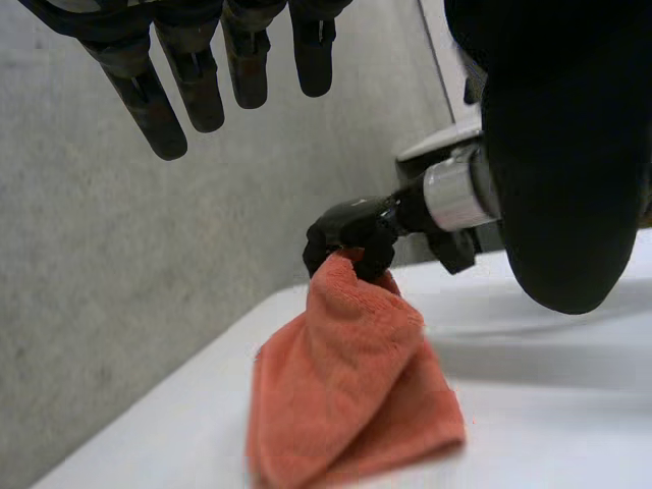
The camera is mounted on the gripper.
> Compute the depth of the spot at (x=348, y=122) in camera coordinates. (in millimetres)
1460 mm
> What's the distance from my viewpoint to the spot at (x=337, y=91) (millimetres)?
1435 mm
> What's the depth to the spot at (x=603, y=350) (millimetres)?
379 mm
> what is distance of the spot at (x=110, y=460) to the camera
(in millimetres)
525 mm
